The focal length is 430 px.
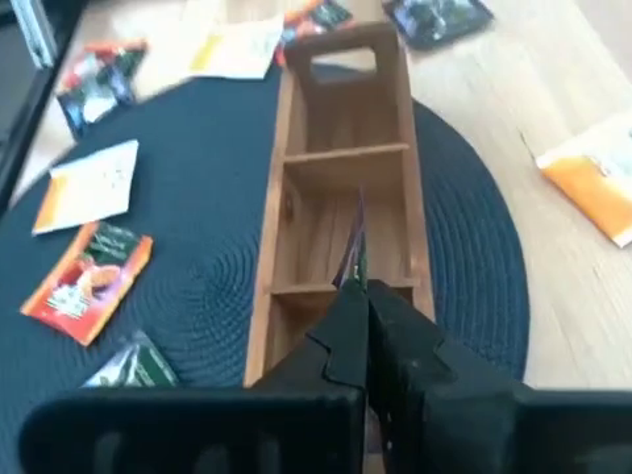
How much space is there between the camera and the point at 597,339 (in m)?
0.197

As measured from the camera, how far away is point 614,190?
0.226 m

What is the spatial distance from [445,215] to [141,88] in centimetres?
29.9

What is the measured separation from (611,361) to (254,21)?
38.2 centimetres

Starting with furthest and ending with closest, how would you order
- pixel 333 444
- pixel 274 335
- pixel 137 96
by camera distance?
pixel 137 96 > pixel 274 335 > pixel 333 444

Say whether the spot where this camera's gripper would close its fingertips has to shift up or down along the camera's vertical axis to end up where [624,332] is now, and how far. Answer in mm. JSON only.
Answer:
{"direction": "down", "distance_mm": 27}

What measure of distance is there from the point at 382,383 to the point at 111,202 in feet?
0.925

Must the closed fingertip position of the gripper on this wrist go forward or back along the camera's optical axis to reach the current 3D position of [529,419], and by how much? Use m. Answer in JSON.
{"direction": "back", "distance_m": 0.073}

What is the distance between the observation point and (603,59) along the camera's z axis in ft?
0.908

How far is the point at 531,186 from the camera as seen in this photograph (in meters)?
0.244

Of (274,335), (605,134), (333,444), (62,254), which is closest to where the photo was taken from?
(333,444)

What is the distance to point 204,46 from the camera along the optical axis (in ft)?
1.294

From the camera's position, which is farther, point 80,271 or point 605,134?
point 80,271

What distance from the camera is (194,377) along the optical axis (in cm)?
23.6

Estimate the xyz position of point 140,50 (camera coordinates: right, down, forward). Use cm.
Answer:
(-17.3, -18.3, 42.1)

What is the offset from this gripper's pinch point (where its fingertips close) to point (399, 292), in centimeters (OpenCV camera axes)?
(2.3, 0.6, 7.3)

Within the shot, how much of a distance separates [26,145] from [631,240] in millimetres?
469

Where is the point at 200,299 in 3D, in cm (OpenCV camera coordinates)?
(-6.9, 3.8, 26.0)

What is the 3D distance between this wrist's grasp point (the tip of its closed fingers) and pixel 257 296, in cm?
9.5

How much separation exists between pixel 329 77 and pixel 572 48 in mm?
170

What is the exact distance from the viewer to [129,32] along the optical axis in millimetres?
447

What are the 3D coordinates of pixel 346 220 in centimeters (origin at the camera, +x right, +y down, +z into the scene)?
(1.8, -1.0, 25.2)

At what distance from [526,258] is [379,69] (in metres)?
0.142

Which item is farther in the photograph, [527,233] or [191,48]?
[191,48]

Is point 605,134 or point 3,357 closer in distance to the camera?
point 605,134

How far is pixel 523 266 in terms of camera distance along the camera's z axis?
0.220 m

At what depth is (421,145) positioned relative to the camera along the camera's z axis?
10.82 inches
